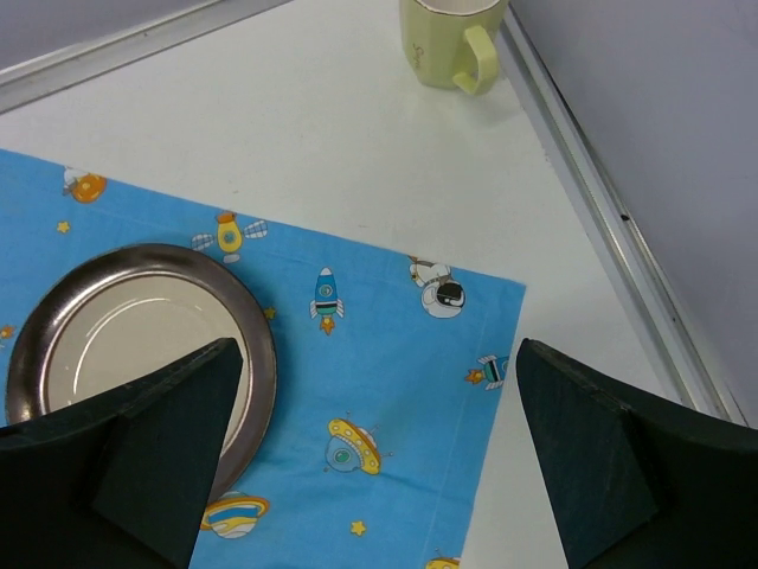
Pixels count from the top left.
Question: Is the cup in the direction the gripper goes when it moves left in the camera image?
Answer: no

Question: Would shifting the gripper slightly leftward, as seen by the camera, bring it nearer to the cup?
Answer: no

